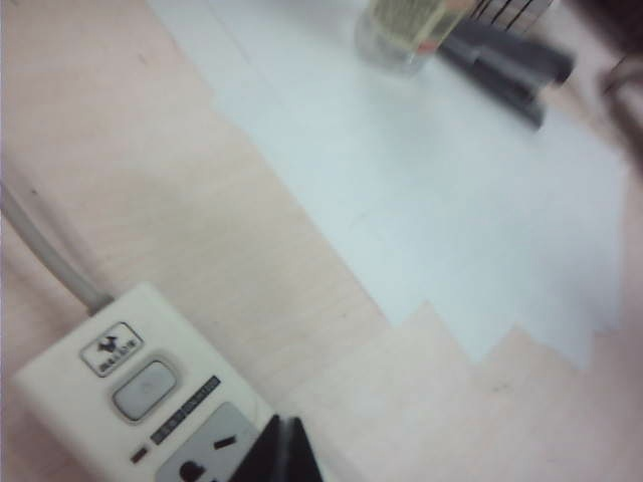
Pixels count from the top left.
Operator: How far does the hand have to reach forward to get level with the grey button near (135,399)? [cm]
Robot: Approximately 4.6 centimeters.
Operator: left or right of the gripper, the grey button near (135,399)?
Robot: The answer is left.
